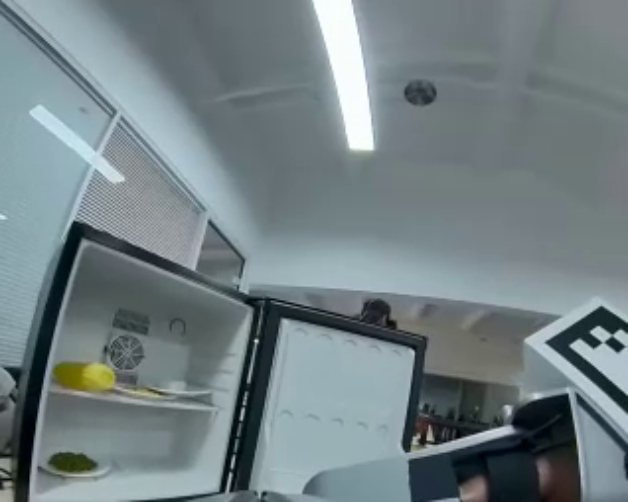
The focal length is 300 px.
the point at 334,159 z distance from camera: 340.7 cm.
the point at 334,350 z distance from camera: 63.4 cm.
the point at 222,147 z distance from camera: 275.1 cm.
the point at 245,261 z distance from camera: 319.1 cm.
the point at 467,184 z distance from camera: 321.9 cm.
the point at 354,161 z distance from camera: 339.5 cm.
